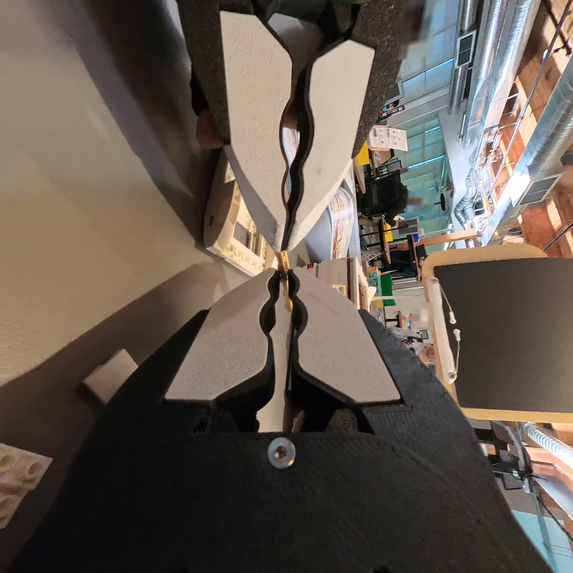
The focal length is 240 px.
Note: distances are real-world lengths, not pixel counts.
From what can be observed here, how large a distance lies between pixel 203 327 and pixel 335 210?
256 millimetres

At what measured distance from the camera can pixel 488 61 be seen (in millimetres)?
4258

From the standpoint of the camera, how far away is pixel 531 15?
3287mm

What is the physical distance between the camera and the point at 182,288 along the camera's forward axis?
13.7 cm

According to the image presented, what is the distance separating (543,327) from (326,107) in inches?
24.15

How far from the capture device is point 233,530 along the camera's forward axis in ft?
0.132

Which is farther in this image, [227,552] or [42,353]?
[42,353]

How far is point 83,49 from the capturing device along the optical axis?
0.107m

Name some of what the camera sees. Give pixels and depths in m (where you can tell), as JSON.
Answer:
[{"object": "thin tan plate", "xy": [283, 263]}, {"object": "instruction booklet", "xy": [341, 223], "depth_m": 0.326}]

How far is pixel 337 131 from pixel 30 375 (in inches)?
5.88

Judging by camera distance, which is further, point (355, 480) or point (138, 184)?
point (138, 184)

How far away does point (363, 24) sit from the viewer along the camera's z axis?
0.313ft

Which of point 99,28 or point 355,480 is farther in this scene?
point 99,28

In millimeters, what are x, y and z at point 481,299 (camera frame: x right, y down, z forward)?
(400, 27, 494)

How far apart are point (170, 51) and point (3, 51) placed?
0.099 m

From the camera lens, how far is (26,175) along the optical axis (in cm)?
8.5

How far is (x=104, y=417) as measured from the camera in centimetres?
6.0

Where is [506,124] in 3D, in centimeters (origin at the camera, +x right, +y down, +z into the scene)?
(428.7, -316.4, 468.9)
